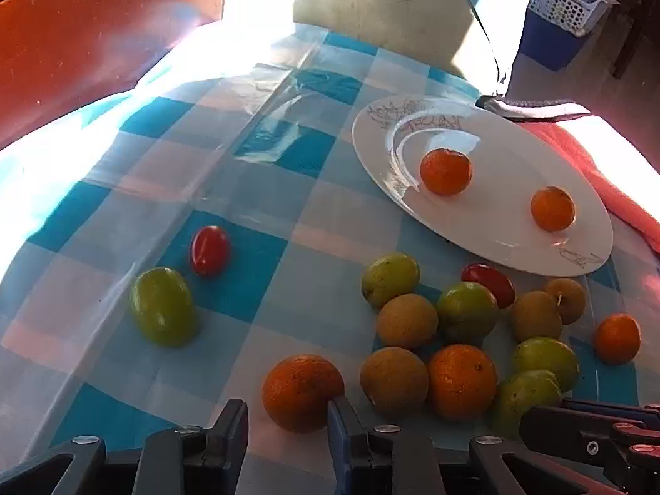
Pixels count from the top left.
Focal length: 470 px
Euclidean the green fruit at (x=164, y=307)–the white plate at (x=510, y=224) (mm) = 220
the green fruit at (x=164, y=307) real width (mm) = 27
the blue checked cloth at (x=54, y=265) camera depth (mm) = 216
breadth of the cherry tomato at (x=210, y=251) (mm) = 20
